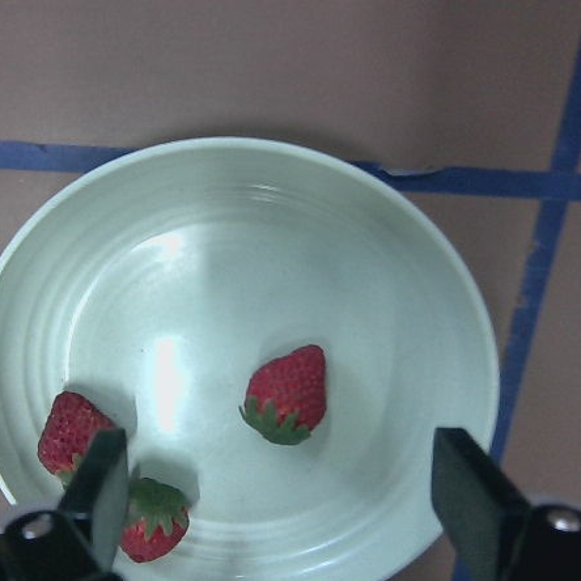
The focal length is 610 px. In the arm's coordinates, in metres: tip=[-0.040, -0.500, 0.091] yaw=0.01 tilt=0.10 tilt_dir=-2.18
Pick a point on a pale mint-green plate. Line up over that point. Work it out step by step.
Pale mint-green plate: at (194, 261)
Going straight down, the gripper lands at: (281, 366)
Gap right in the image ≈ -0.033 m
Gap up in the image ≈ 0.036 m
Image right, in the arm's axes = (cos(yaw), sin(yaw)) = (cos(0.01), sin(0.01)) = (1.000, 0.010)
Image up, in the arm's axes = (-sin(yaw), cos(yaw)) = (-0.010, 1.000)
Move = gap right · image right + gap up · image up = -0.033 · (1.000, 0.010) + 0.036 · (-0.010, 1.000) = (-0.033, 0.036) m
Goal = tip + move = (-0.040, -0.500) + (-0.033, 0.036) = (-0.073, -0.464) m
Distance to move = √((-0.033)² + 0.036²) = 0.049 m
Lined up before moving (within 0.02 m)? 0.049 ≥ 0.02, so no
